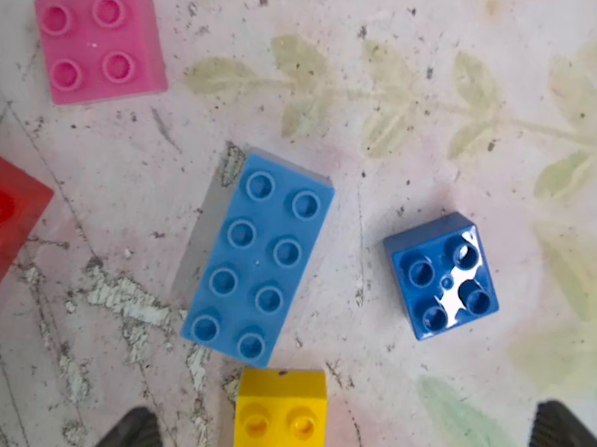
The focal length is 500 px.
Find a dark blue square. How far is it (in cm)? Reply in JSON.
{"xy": [438, 251], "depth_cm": 17.3}
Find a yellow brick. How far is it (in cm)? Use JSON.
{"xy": [280, 428], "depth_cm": 17.4}
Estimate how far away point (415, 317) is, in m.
0.17
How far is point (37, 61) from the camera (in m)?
0.17
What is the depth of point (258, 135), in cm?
18.4
